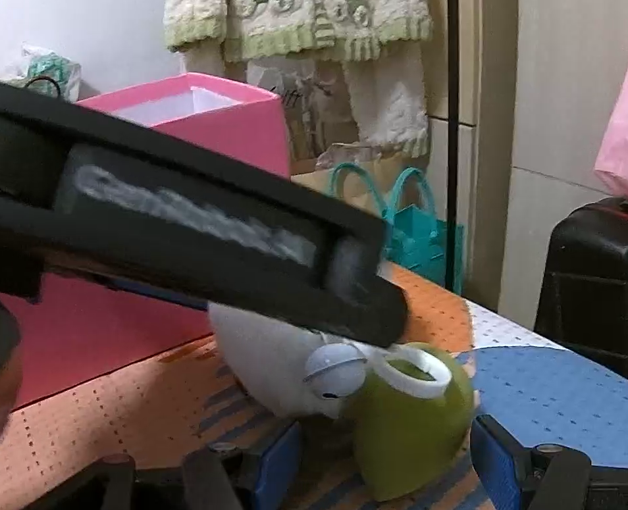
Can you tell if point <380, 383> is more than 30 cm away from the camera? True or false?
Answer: false
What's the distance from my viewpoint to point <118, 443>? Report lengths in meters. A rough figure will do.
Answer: 0.18
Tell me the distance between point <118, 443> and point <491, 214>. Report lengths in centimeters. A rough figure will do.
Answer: 109
